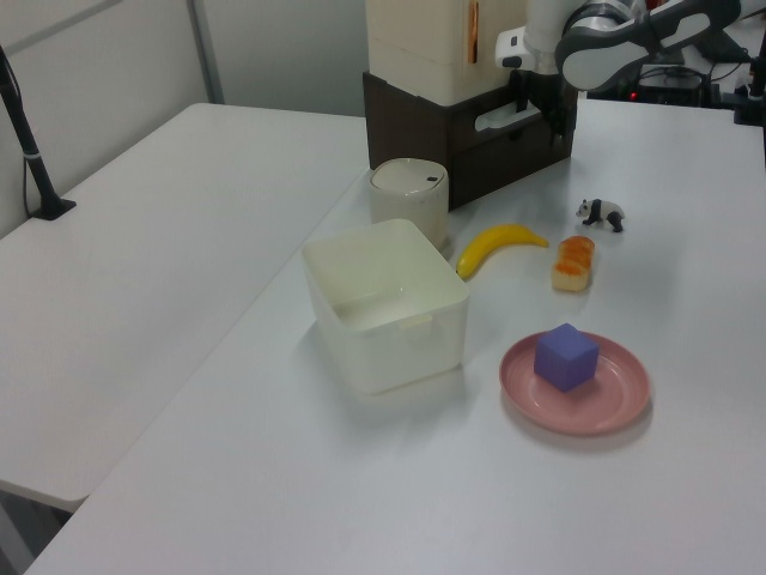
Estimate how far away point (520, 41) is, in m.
1.195
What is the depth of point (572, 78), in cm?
106.8
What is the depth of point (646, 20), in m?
0.976
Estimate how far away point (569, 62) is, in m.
1.053
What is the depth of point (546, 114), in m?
1.288
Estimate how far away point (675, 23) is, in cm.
95.7
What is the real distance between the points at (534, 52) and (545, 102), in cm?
12.6
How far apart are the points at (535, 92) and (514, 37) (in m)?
0.100
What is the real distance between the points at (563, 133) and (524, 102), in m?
0.117
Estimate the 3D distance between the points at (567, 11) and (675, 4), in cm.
18.2
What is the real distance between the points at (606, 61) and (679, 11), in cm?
11.5
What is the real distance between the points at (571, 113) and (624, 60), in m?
0.240
